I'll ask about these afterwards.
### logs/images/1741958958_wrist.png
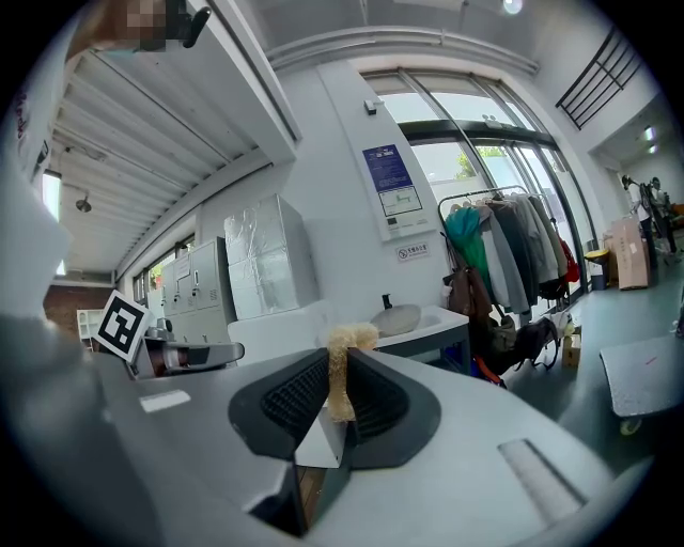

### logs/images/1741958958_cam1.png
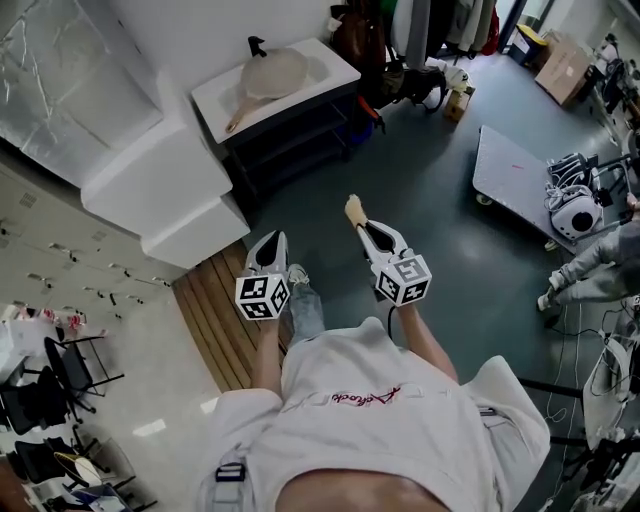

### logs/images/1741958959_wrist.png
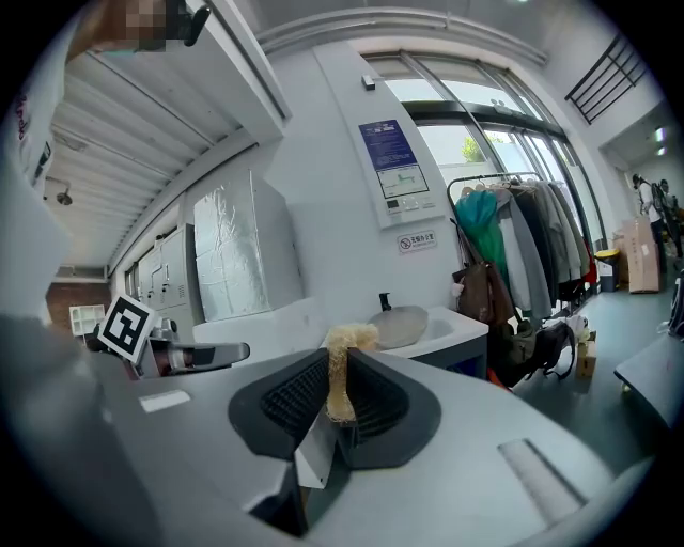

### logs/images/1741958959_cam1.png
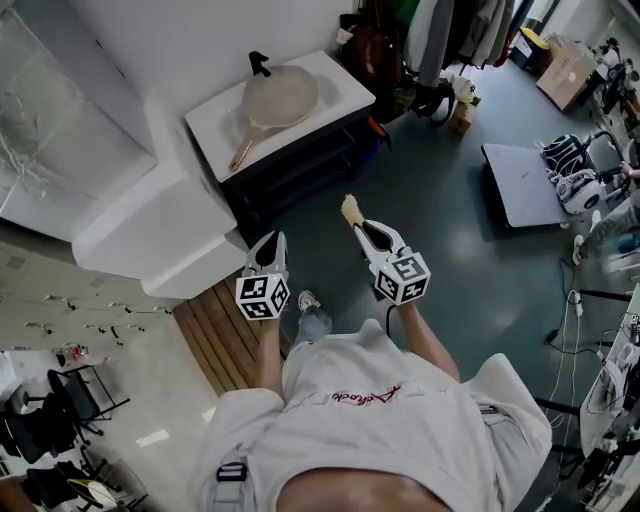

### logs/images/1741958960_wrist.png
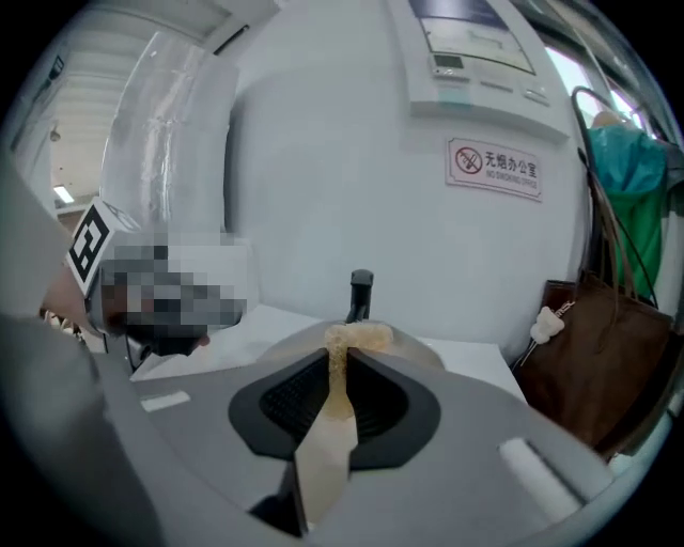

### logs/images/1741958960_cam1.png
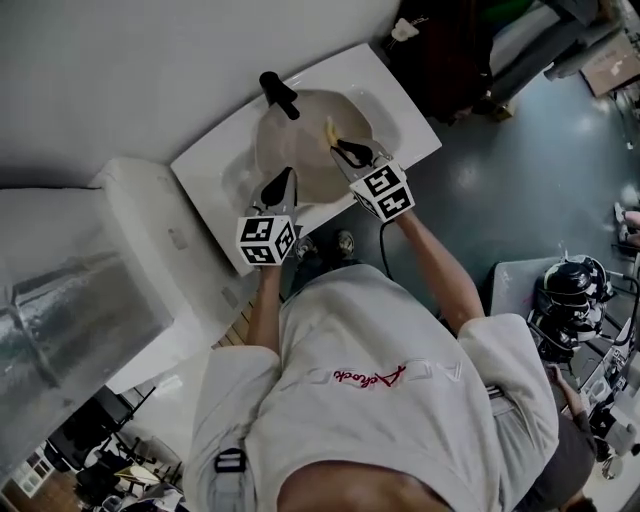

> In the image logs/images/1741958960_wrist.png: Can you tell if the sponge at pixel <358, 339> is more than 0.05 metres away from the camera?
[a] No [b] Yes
b
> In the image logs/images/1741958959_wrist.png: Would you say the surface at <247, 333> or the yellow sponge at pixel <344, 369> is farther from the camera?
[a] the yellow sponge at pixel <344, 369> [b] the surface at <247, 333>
b
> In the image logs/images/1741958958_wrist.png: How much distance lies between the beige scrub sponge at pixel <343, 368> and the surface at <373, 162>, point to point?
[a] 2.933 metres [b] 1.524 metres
b
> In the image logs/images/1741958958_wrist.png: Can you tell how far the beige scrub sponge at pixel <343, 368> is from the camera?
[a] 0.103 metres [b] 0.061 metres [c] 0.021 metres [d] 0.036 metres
a
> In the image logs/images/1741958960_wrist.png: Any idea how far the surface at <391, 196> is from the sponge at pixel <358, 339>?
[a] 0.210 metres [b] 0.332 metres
b
